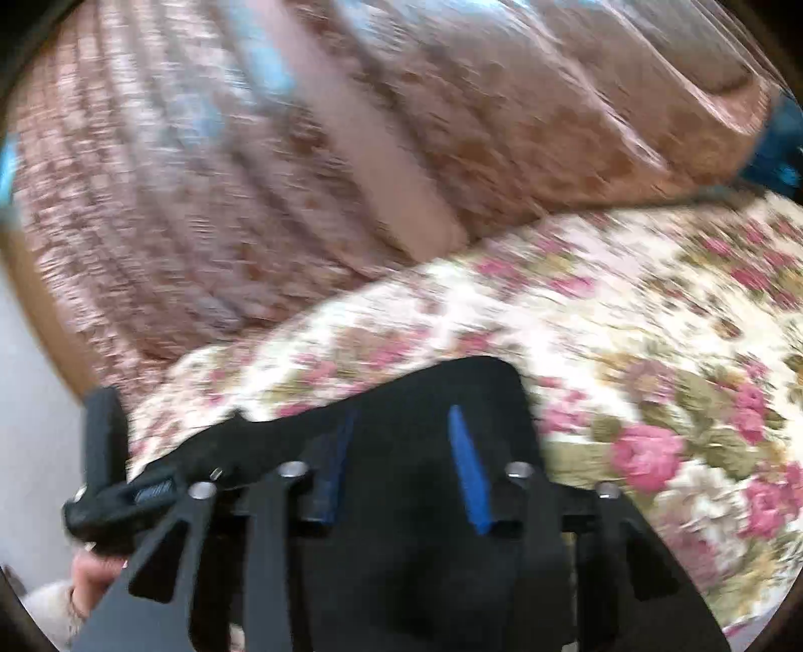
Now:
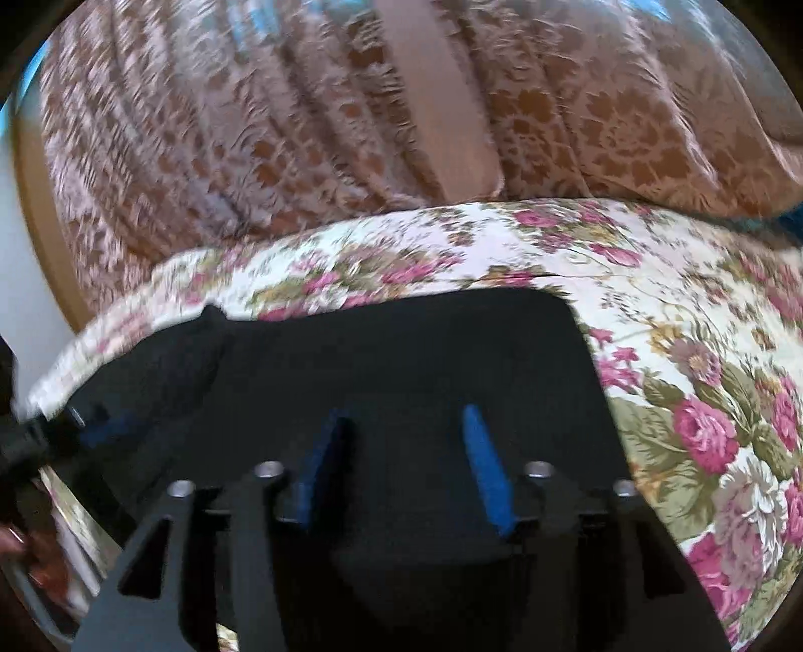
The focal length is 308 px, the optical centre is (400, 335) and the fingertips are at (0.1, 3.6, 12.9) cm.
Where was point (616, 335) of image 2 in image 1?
[563, 379]
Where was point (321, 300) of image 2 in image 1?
[323, 392]
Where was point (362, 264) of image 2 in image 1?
[351, 350]
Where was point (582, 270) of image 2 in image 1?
[538, 315]
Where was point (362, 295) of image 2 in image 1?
[355, 384]
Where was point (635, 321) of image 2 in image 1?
[584, 359]
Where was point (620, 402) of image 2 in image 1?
[558, 446]
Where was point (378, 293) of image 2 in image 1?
[367, 380]
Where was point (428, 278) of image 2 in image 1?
[406, 357]
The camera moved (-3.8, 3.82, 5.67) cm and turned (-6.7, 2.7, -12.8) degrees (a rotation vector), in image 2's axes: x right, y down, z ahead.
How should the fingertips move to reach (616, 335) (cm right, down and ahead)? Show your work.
In image 1: (563, 379)
Lens distortion: too large to triangulate
Depth: about 18.4 cm
Right of the camera: about 15.7 cm
Down from the camera: about 0.0 cm
From the fingertips = (right, down, depth) - fingertips = (15.7, 0.0, 18.4) - (0.1, 3.6, 12.9) = (15.6, -3.6, 5.5) cm
Is that point where the fingertips would close? no
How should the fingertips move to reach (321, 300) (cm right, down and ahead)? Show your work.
In image 1: (323, 392)
Lens distortion: too large to triangulate
Depth: about 29.0 cm
Right of the camera: about -7.6 cm
Down from the camera: about -3.4 cm
From the fingertips = (right, down, depth) - fingertips = (-7.6, -3.4, 29.0) - (0.1, 3.6, 12.9) = (-7.7, -7.0, 16.1) cm
Is that point where the fingertips would close? no
